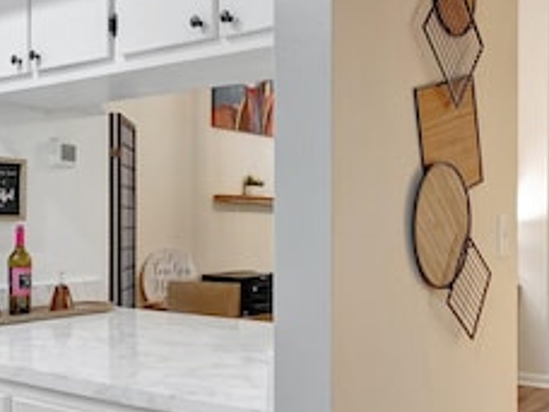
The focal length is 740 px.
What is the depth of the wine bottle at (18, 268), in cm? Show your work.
Opposite edges: (19, 222), (19, 314)
Actual size ≈ 33.2 cm
Apparent size = 314 - 222 = 92 px
Distance = focal length · actual size / apparent size = 740 · 33.2 / 92 = 267.0 cm
